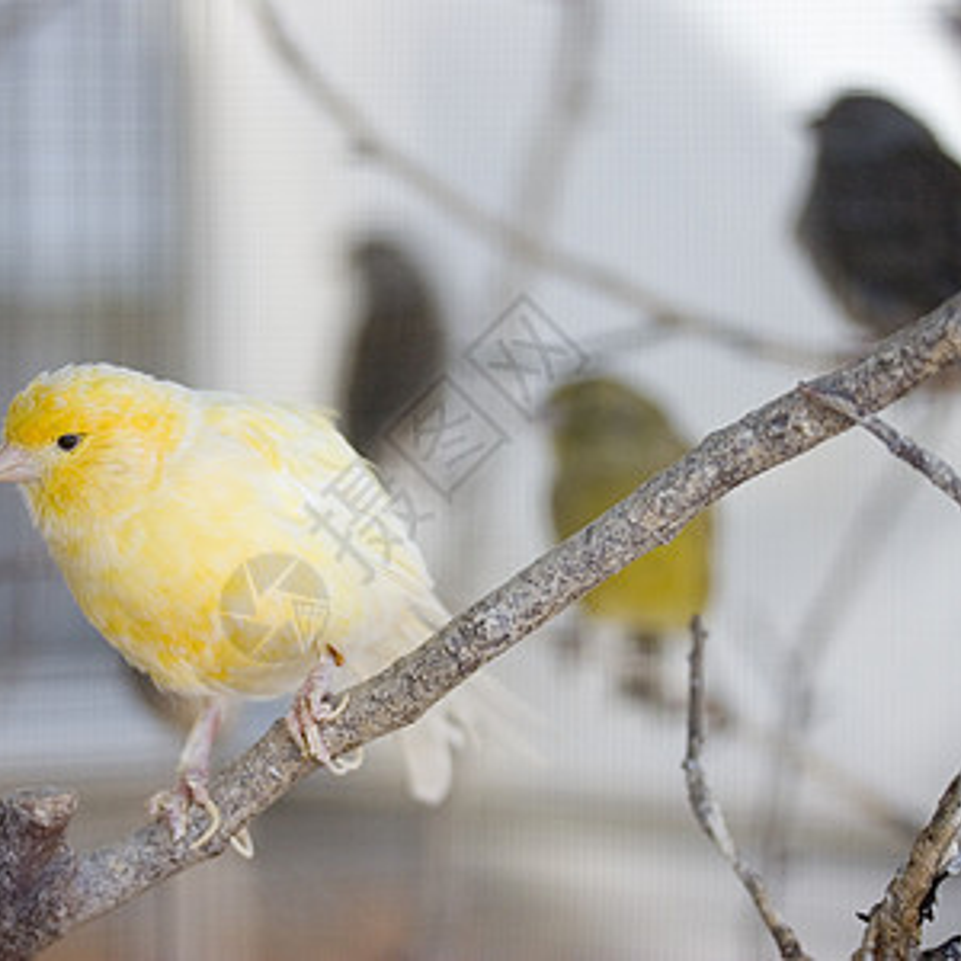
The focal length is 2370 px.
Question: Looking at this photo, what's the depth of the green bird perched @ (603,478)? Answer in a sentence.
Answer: That's 65.4 centimetres.

